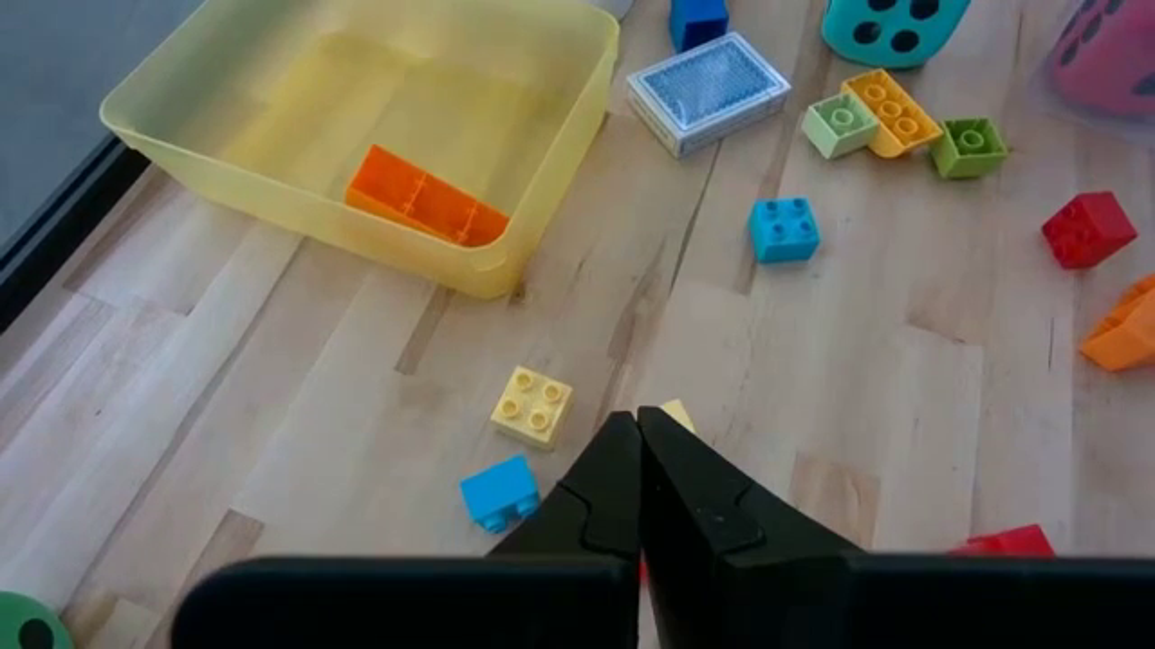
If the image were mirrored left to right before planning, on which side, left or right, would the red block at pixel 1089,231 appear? Left
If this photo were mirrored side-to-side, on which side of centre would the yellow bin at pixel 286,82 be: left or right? Right
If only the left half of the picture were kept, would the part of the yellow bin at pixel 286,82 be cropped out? No
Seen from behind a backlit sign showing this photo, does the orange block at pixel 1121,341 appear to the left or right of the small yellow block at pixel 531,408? Left
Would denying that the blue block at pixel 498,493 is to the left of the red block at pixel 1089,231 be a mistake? Yes
